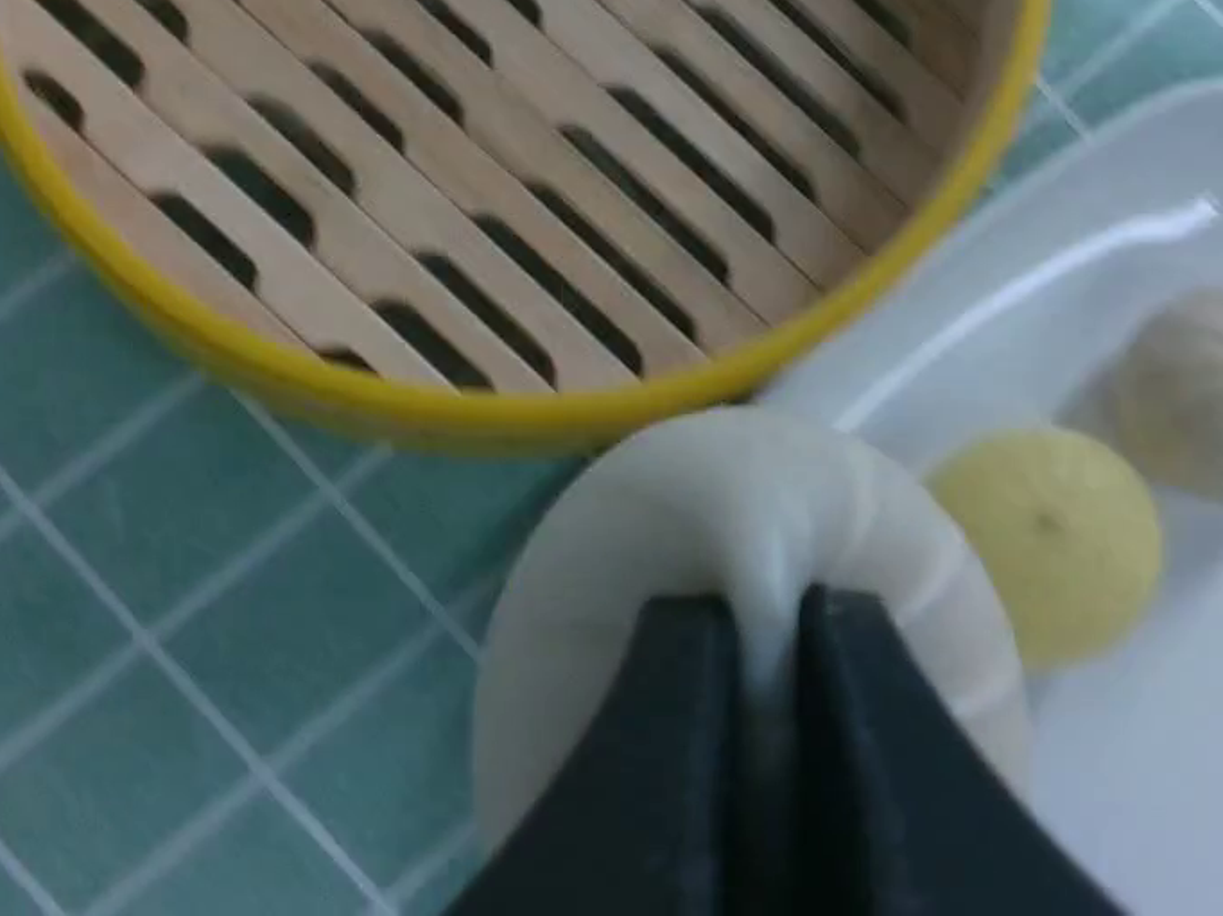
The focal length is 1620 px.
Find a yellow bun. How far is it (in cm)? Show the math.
Position in the image: (1040, 492)
Endpoints: (1009, 433), (1119, 638)
Size in pixels = √((1119 - 1009)² + (638 - 433)²) = 233 px
True size ≈ 4.8 cm
Distance = focal length × true size / size in pixels = 1620 × 4.8 / 233 = 33.4 cm
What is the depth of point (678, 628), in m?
0.108
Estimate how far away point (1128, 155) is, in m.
0.385
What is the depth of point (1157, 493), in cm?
38.2
